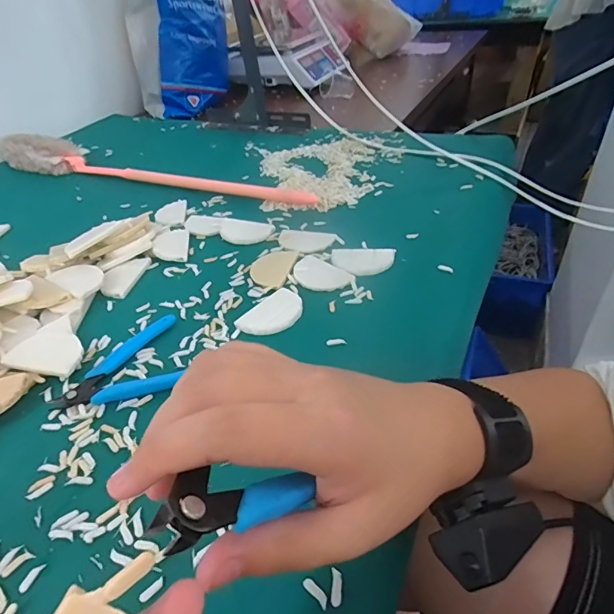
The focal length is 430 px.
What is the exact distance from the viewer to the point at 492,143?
2.322 feet

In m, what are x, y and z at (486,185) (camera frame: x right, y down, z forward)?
(0.246, -0.166, 0.594)

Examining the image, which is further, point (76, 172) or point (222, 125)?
point (222, 125)

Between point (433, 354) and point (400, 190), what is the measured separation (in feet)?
1.02

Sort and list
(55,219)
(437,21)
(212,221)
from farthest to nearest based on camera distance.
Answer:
1. (437,21)
2. (55,219)
3. (212,221)

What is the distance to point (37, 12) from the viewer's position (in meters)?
0.89

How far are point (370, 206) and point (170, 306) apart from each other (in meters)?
0.29

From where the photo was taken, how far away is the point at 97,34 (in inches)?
38.18

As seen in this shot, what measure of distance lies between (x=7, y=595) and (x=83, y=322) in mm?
249

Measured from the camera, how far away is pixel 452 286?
417mm

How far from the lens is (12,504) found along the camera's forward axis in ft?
0.93

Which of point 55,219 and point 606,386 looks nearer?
point 606,386

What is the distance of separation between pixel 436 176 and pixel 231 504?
0.59m

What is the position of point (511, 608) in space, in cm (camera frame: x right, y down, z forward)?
(13.2, 19.5, 27.8)

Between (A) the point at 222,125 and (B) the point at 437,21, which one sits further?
(B) the point at 437,21

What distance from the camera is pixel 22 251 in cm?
56.1

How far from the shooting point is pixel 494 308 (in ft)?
3.97

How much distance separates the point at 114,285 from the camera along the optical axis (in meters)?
0.47

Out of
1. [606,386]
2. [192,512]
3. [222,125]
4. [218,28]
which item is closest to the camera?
[192,512]

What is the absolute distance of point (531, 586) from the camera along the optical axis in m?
0.28

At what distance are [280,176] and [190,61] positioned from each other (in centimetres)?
53.0

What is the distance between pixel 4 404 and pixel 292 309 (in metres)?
0.24

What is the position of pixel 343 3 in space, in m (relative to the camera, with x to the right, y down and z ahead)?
(0.115, -0.955, 1.367)
